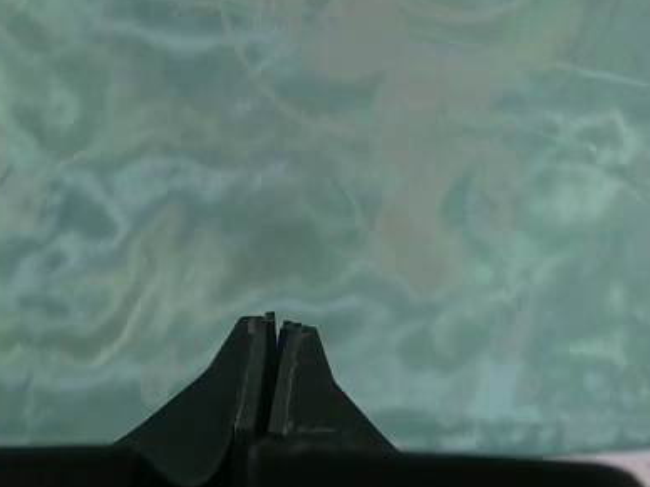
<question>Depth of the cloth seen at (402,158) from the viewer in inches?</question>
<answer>About 11.0 inches.</answer>
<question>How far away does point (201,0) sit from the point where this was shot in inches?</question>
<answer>About 8.7 inches.</answer>
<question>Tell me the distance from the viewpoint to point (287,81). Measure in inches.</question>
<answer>About 9.6 inches.</answer>
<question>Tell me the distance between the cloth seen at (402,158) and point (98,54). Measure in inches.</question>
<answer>About 5.0 inches.</answer>
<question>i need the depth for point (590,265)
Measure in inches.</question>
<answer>About 13.8 inches.</answer>
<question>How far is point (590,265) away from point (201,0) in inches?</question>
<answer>About 9.5 inches.</answer>
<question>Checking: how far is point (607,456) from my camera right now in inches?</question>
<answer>About 17.5 inches.</answer>
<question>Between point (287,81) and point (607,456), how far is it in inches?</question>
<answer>About 13.9 inches.</answer>
